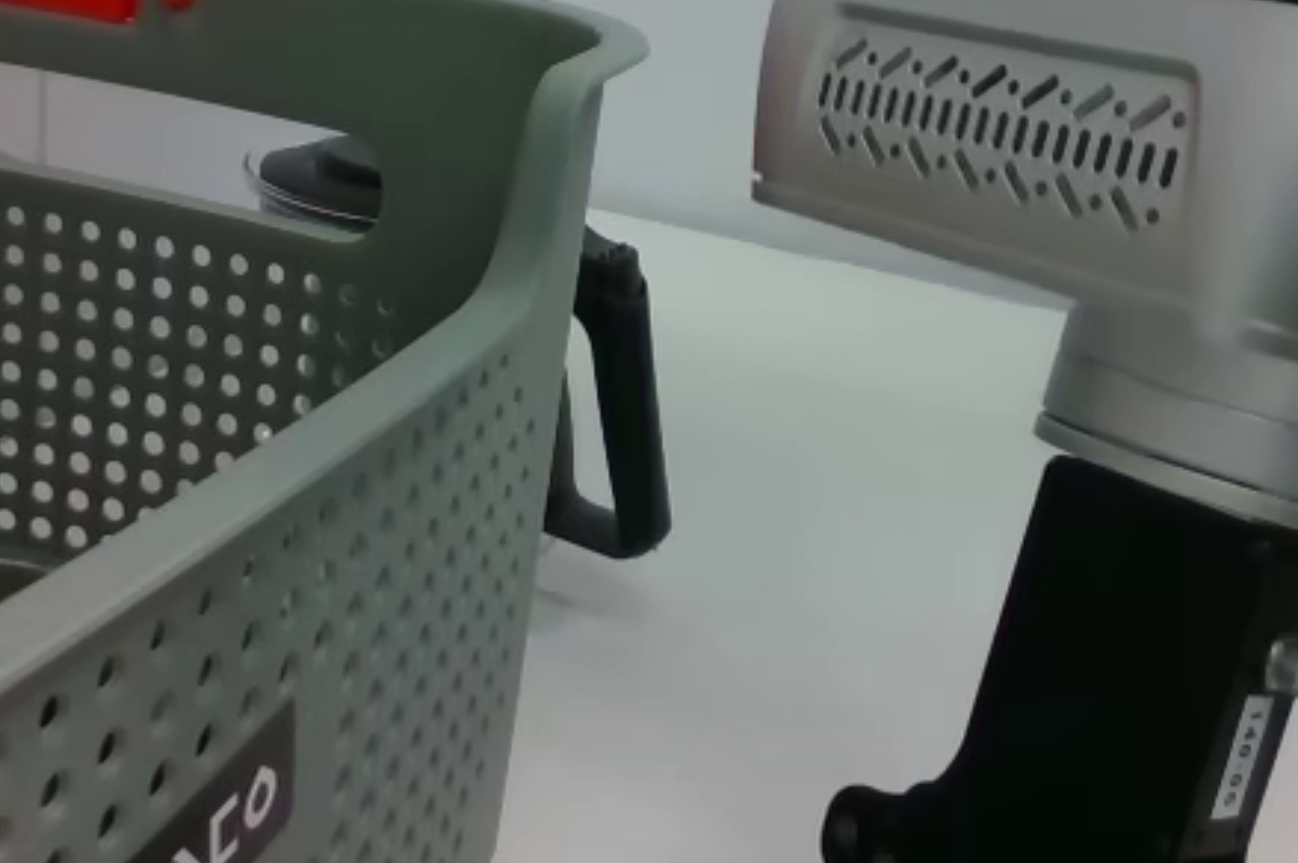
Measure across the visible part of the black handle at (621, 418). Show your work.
Actual size ≈ 8.4 cm
Opposite edges: (603, 553), (641, 275)
Apparent size = √((641 - 603)² + (553 - 275)²) = 281 px
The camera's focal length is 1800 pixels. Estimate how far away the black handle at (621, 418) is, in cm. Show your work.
Depth = focal length × actual size / apparent size = 1800 × 8.4 / 281 = 53.8 cm
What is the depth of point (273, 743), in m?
0.256
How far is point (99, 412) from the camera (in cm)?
44.7
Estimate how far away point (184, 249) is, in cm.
43.2
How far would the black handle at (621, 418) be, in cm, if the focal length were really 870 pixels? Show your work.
Depth = focal length × actual size / apparent size = 870 × 8.4 / 281 = 26.0 cm
